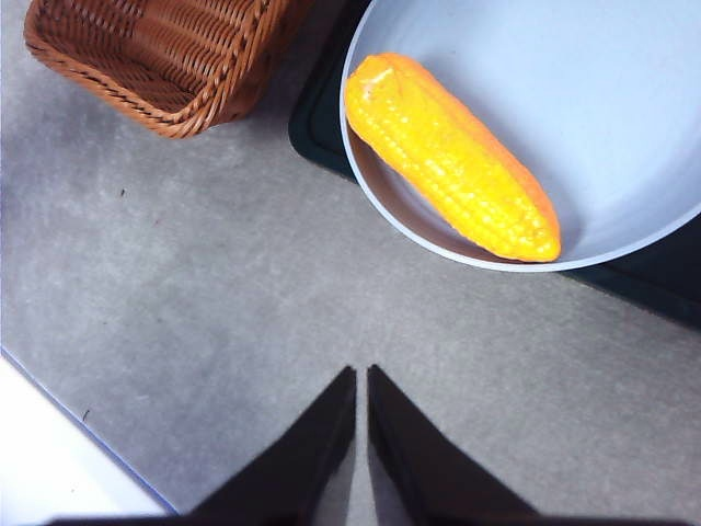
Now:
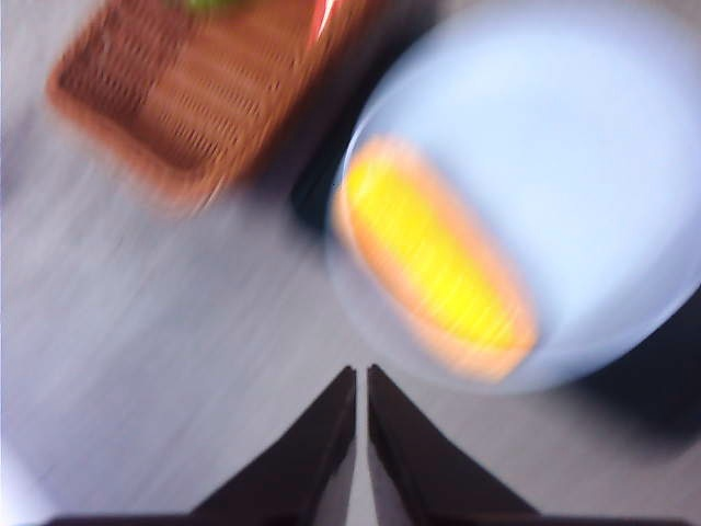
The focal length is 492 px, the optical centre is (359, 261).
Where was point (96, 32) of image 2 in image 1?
out of view
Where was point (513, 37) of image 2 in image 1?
out of view
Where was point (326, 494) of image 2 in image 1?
on the gripper
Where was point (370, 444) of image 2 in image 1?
on the gripper
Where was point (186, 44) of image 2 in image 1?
out of view
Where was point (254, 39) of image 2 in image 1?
out of view
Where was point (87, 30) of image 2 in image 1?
out of view
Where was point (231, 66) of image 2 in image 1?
out of view
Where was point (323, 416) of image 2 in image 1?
on the gripper
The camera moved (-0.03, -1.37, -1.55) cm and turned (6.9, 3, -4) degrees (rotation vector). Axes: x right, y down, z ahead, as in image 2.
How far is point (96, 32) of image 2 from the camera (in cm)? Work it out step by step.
Same point in image 1: out of view, so can't triangulate
Depth ≈ 36.0 cm
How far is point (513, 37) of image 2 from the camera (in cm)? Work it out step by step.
Same point in image 1: out of view, so can't triangulate
Depth ≈ 30.9 cm
